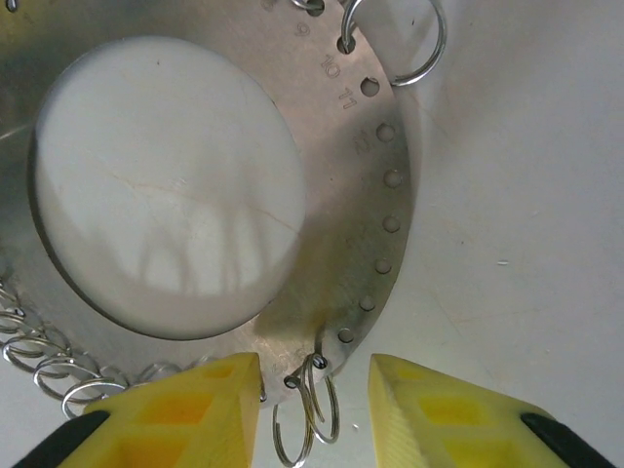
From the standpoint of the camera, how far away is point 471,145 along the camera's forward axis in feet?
0.301

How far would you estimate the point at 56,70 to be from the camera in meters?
0.108

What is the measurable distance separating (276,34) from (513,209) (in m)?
0.073

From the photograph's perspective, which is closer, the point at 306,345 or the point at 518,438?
the point at 518,438

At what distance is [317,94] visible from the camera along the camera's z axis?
9.6 centimetres

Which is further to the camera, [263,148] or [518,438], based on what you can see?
[263,148]

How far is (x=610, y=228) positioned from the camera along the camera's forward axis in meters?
0.090

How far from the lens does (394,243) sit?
3.92 inches

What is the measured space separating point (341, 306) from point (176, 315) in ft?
0.170

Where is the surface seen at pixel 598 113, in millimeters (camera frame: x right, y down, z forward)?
(65, -27, 85)

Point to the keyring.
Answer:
(351, 195)

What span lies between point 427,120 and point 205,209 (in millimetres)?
64

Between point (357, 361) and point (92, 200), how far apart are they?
0.093 meters

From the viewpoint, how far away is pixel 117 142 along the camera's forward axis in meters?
0.110

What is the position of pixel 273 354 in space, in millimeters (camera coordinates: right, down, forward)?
(-11, 36, 114)

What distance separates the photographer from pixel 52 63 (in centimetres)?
10.8

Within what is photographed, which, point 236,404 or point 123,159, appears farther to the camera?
point 123,159

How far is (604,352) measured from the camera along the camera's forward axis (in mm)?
96
